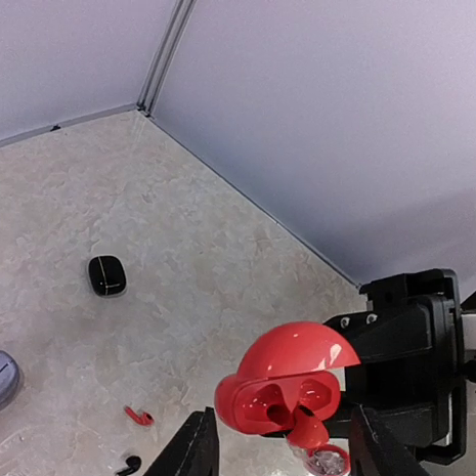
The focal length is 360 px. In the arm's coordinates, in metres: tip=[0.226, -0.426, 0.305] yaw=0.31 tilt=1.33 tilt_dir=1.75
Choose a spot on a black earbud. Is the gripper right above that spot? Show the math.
Black earbud: at (132, 461)
Where the gripper would land: below the image
Offset right in the image ≈ -0.013 m
Offset up in the image ≈ 0.043 m
Image right, in the arm's axes = (cos(yaw), sin(yaw)) = (cos(0.31), sin(0.31)) = (0.952, 0.305)
Image up, in the arm's axes = (-sin(yaw), cos(yaw)) = (-0.305, 0.952)
Move = offset right * image right + offset up * image up = -0.013 * (0.952, 0.305) + 0.043 * (-0.305, 0.952) = (-0.025, 0.037) m
Goal = tip + move = (0.226, -0.426) + (-0.025, 0.037) = (0.201, -0.389) m
Distance to move = sqrt((-0.025)^2 + 0.037^2) = 0.045 m
Lined up (within 0.02 m)? 0.045 >= 0.02, so no
